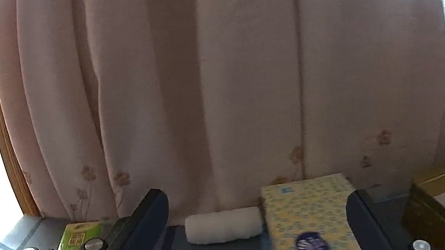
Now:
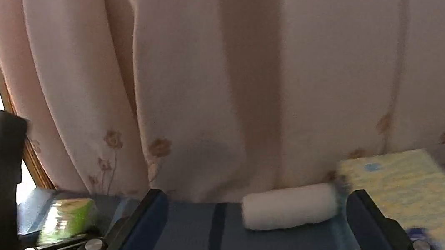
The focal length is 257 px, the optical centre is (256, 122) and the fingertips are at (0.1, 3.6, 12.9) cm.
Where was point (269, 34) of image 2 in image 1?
[194, 89]
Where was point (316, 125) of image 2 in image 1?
[239, 158]
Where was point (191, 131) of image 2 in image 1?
[143, 166]
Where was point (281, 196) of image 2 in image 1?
[215, 217]
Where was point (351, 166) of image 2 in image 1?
[269, 190]
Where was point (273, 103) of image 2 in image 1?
[202, 142]
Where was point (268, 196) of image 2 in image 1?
[204, 217]
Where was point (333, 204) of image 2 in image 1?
[258, 223]
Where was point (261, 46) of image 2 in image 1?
[189, 98]
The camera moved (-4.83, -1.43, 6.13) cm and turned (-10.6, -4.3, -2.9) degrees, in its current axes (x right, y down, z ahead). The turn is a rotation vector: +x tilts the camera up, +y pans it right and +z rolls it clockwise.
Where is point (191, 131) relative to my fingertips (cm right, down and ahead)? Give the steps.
Same point in image 1: (143, 166)
Lens distortion: too large to triangulate
Depth by eye ≈ 19.9 cm
Right of the camera ≈ -5.2 cm
Down from the camera ≈ 0.8 cm
Offset = (right, down, depth) - fingertips = (-5.2, 0.8, 19.9) - (0.1, 3.6, 12.9) = (-5.3, -2.8, 7.0) cm
Between the fingers? no
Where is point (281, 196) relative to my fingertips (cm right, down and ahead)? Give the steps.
Same point in image 1: (215, 217)
Lens distortion: too large to triangulate
Depth by eye ≈ 21.0 cm
Right of the camera ≈ 2.2 cm
Down from the camera ≈ 6.3 cm
Offset = (right, down, depth) - fingertips = (2.2, 6.3, 21.0) - (0.1, 3.6, 12.9) = (2.1, 2.7, 8.1) cm
Between the fingers? no
